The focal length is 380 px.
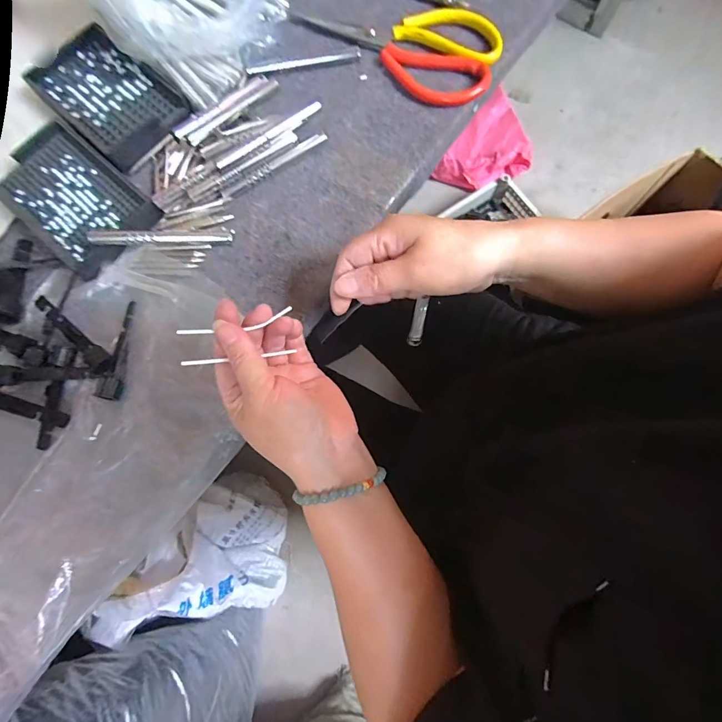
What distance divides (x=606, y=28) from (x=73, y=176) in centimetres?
151.5

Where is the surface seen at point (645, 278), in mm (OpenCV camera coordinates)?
(204, -59, 274)

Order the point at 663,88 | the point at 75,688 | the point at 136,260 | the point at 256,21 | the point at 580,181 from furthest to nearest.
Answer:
1. the point at 663,88
2. the point at 580,181
3. the point at 75,688
4. the point at 256,21
5. the point at 136,260

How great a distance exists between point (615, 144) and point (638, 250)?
1.136 metres

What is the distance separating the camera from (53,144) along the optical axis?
0.354 metres

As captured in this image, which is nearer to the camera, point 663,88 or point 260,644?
point 260,644

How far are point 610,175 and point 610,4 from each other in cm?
51.2

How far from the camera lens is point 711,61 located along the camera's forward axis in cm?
119.8

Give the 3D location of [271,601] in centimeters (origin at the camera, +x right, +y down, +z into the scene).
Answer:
(-18.9, 50.8, 80.5)

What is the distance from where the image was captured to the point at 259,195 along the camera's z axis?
34.9cm

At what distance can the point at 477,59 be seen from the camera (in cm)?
36.4

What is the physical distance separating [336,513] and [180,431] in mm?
146

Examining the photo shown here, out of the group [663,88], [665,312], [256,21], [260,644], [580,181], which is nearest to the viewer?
[665,312]

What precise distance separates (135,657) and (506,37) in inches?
35.91

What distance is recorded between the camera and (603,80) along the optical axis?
1122 mm

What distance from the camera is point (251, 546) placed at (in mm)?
818

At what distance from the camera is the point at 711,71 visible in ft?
3.871

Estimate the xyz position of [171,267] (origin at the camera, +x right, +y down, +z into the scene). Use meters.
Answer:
(-0.164, -0.081, 0.332)

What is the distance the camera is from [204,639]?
0.664 metres

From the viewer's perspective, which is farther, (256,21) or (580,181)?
(580,181)

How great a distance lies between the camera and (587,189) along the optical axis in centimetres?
104.4

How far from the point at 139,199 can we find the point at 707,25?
178.0 centimetres

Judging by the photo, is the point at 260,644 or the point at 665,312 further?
the point at 260,644
